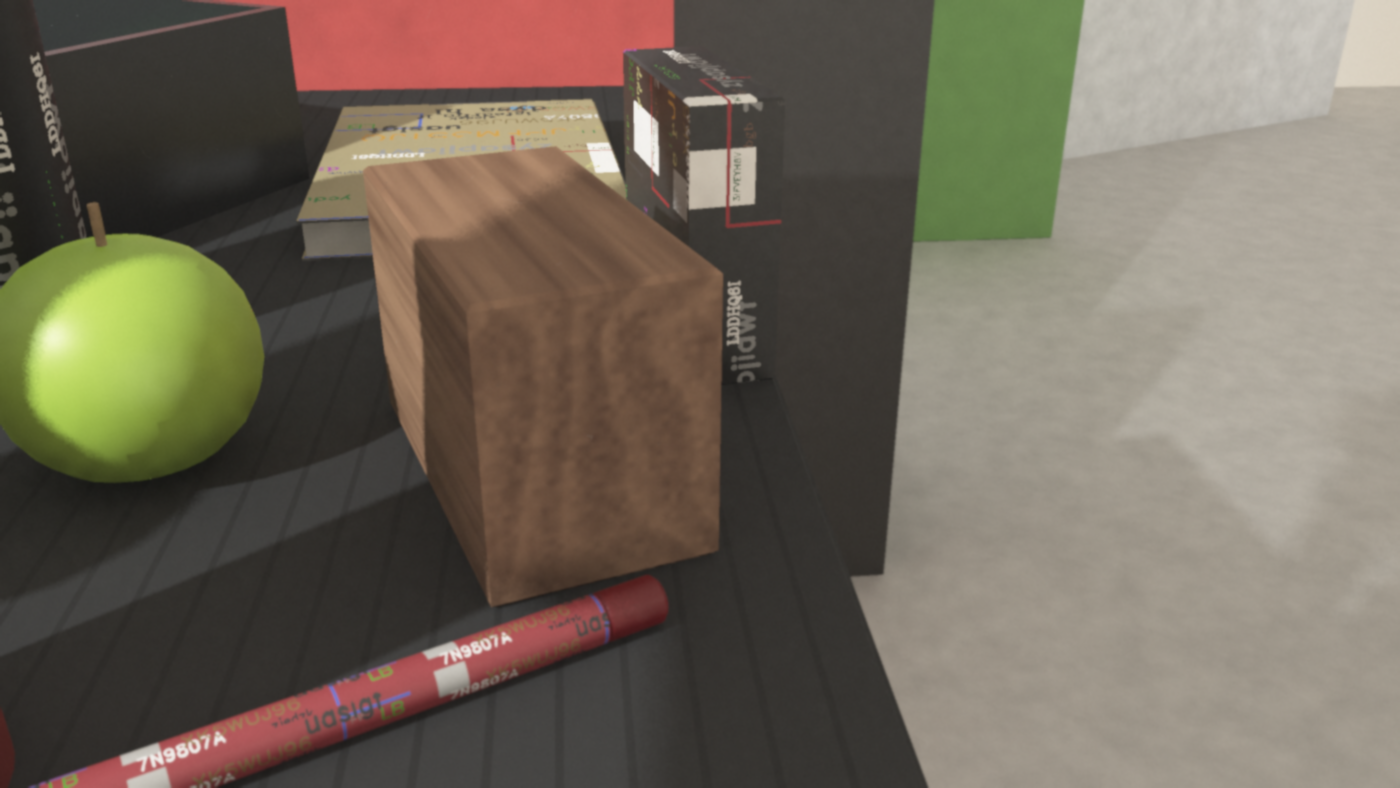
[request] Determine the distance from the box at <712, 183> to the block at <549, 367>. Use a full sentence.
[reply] The segment joining the box at <712, 183> and the block at <549, 367> has a length of 10.9 centimeters.
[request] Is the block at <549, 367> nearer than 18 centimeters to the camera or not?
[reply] no
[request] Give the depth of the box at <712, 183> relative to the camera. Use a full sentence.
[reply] The box at <712, 183> is at a depth of 33.0 centimeters.
